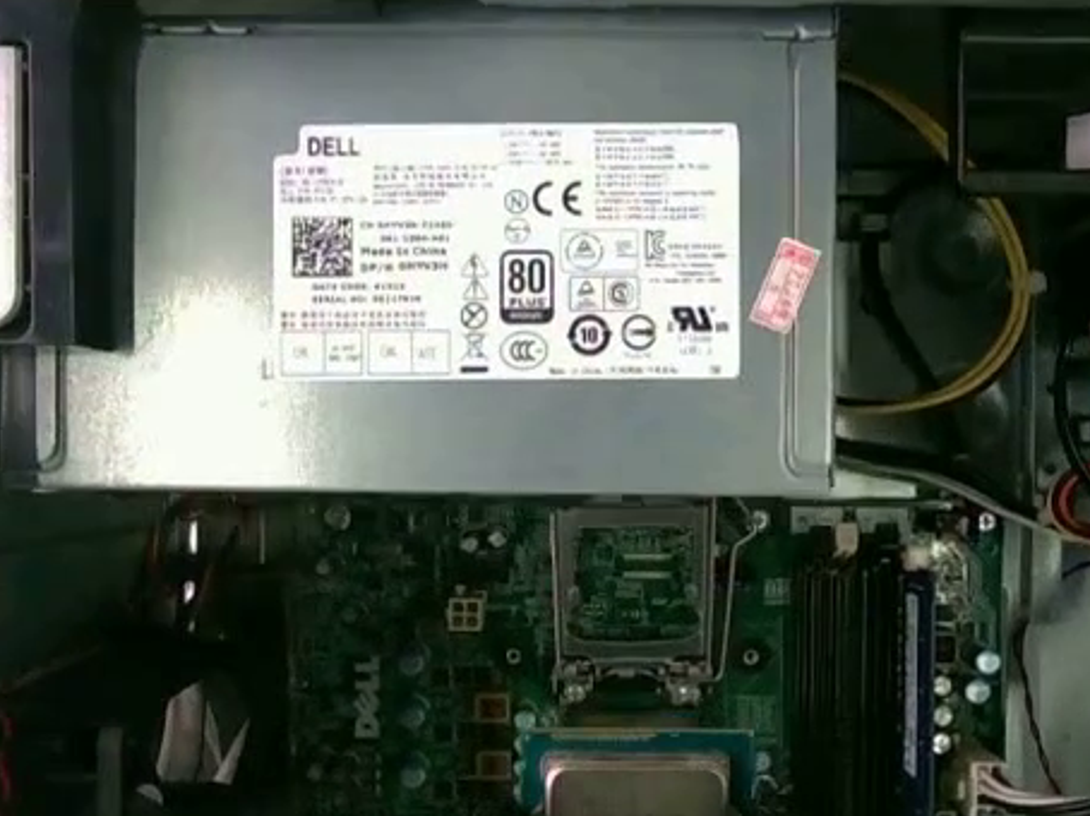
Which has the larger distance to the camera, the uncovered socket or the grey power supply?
the uncovered socket

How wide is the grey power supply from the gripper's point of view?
7.9 centimetres

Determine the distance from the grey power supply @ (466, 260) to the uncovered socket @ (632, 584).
16.4 centimetres

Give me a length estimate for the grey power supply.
11.6 centimetres

